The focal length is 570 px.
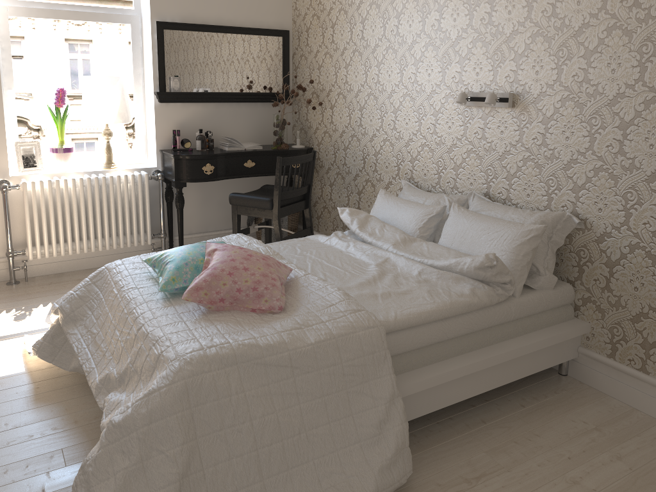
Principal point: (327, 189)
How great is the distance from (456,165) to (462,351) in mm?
1210

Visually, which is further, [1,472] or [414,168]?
[414,168]

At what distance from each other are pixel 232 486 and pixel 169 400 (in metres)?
0.29

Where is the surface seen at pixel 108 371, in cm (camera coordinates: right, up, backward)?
(-77, -64, -199)

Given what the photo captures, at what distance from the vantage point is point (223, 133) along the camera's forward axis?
4392 mm

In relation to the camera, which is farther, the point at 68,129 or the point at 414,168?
the point at 68,129

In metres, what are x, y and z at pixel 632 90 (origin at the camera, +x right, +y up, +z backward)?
(1.20, 0.39, -2.23)

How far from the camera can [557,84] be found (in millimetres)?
2521

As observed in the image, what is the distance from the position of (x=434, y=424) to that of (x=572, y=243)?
3.31ft

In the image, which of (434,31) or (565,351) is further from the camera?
(434,31)

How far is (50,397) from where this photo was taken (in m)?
2.35

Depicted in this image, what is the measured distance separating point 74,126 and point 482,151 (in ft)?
9.41

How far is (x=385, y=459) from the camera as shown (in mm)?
1733

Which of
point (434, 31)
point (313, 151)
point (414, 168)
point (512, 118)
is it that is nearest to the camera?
point (512, 118)

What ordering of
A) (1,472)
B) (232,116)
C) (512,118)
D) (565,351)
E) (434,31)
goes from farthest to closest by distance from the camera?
(232,116) → (434,31) → (512,118) → (565,351) → (1,472)

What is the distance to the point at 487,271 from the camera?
2267 mm

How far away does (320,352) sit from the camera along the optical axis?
1.77 metres

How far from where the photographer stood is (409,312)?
206 centimetres

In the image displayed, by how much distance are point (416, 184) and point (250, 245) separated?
3.96 feet

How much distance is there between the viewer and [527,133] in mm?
2680

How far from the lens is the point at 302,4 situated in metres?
4.39

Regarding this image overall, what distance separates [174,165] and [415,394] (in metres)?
2.47

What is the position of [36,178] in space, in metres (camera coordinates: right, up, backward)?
(-1.94, 0.07, -3.76)
